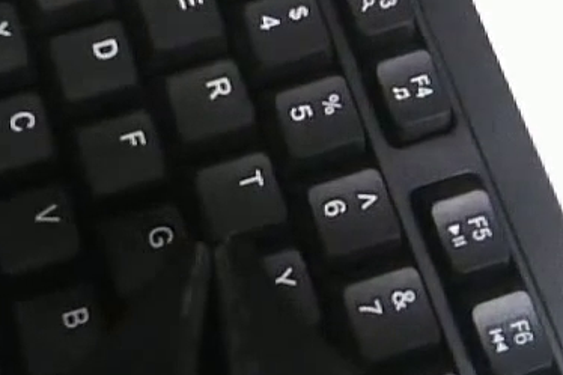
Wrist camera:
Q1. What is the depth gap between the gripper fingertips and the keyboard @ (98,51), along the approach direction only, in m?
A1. 0.04 m.

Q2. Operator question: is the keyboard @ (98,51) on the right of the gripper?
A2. No.

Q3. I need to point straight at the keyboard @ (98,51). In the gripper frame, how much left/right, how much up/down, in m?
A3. 0.02 m to the left / 0.04 m up.

